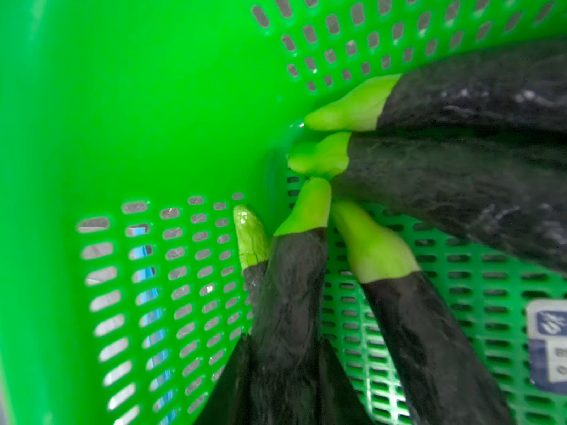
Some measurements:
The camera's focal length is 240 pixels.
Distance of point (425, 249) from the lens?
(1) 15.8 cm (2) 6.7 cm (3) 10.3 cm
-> (3)
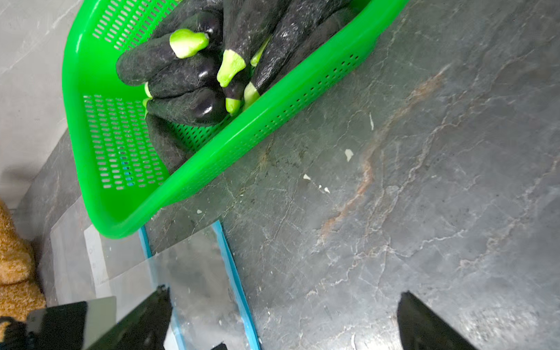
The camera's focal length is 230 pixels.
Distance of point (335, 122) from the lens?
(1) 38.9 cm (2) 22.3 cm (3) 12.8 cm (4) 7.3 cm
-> (2)
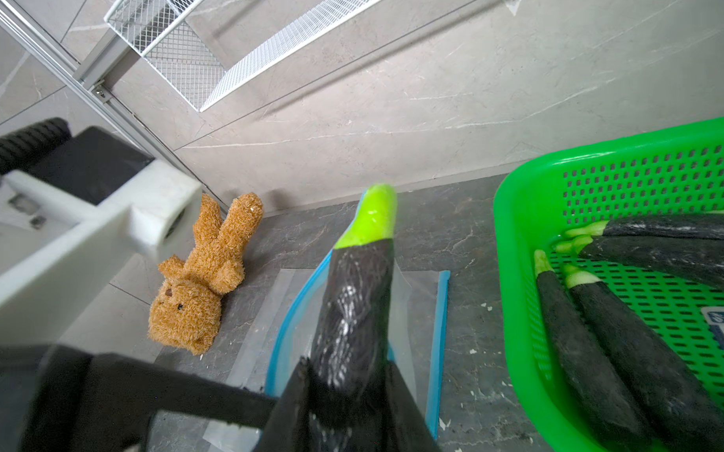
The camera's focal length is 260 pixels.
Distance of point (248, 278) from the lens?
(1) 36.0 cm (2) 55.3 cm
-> (2)
